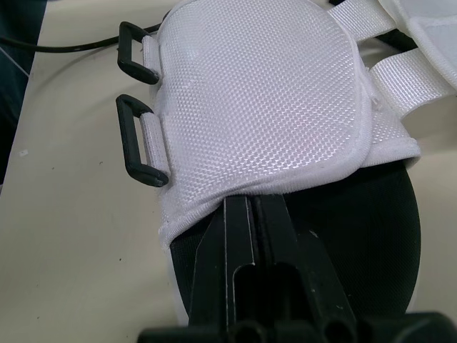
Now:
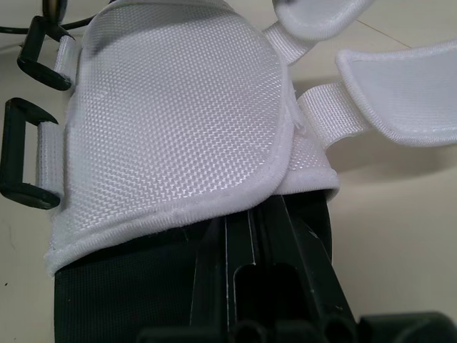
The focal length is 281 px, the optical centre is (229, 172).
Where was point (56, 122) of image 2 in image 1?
[153, 112]
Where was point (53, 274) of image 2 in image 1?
[169, 245]
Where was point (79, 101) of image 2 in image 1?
[169, 91]
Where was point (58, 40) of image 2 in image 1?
[140, 40]
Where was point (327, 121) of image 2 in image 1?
[400, 93]
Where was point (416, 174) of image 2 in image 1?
out of view
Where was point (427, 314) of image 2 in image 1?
on the gripper
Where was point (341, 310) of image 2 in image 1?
on the gripper
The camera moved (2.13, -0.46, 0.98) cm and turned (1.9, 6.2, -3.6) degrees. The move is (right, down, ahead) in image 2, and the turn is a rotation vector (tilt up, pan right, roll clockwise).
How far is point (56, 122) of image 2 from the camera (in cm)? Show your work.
In image 1: (153, 112)
Lens distortion: small
Without the rotation = (153, 112) rotated by (-1.9, -6.2, 3.6) degrees = (124, 114)
Disparity in x = 124 - 56 = 68 px
Pixels from centre = 124 - 229 = -105 px
Depth = (focal length × move right - pixels from centre × move ahead) / disparity = (281 × 2.13 - (-105) × 0.98) / 68 = (598.53 - (-102.9)) / 68 = 701.43 / 68 = 10.3 cm
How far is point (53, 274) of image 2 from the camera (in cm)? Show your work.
In image 1: (169, 245)
Lens distortion: small
Without the rotation = (169, 245) rotated by (-1.9, -6.2, 3.6) degrees = (131, 252)
Disparity in x = 131 - 53 = 78 px
Pixels from centre = 131 - 229 = -98 px
Depth = (focal length × move right - pixels from centre × move ahead) / disparity = (281 × 2.13 - (-98) × 0.98) / 78 = (598.53 - (-96.04)) / 78 = 694.57 / 78 = 8.9 cm
